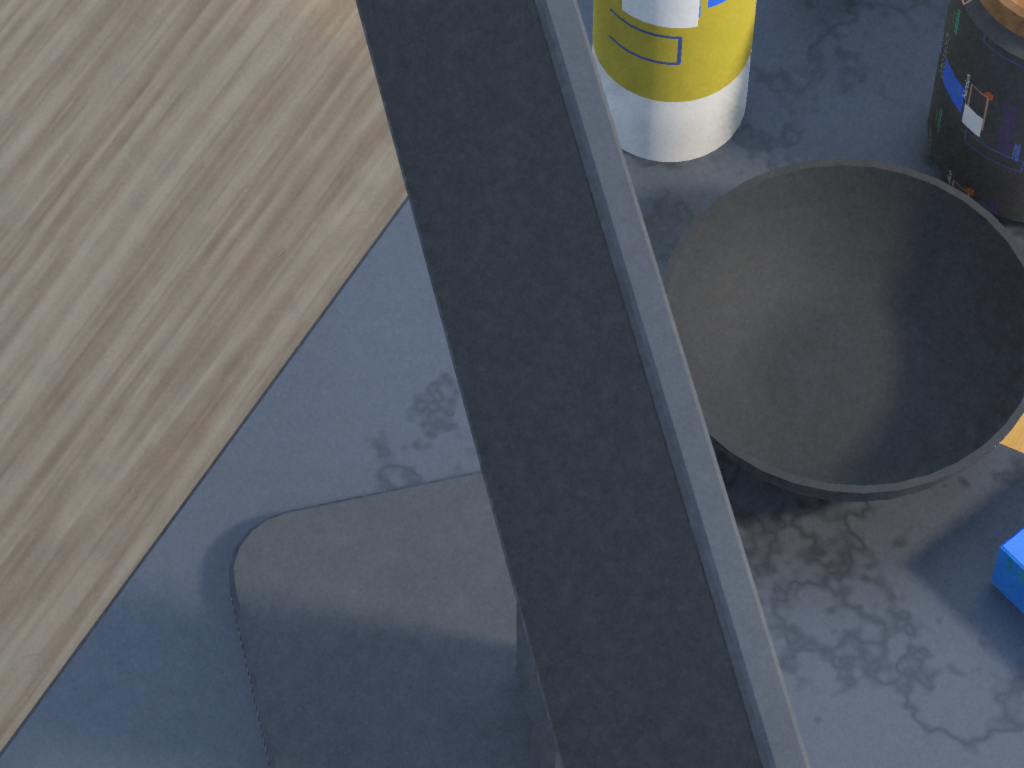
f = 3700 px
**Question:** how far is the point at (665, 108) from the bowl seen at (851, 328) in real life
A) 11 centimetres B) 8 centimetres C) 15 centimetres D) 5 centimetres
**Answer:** A

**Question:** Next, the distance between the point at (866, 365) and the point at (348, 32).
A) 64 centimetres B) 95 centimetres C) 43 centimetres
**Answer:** B

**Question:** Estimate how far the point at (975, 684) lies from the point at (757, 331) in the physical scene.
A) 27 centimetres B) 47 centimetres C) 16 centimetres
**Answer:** C

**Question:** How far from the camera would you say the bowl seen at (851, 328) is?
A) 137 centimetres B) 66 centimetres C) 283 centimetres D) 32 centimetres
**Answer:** A

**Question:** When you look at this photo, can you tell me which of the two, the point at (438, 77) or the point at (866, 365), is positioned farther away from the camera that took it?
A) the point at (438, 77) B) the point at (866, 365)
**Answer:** B

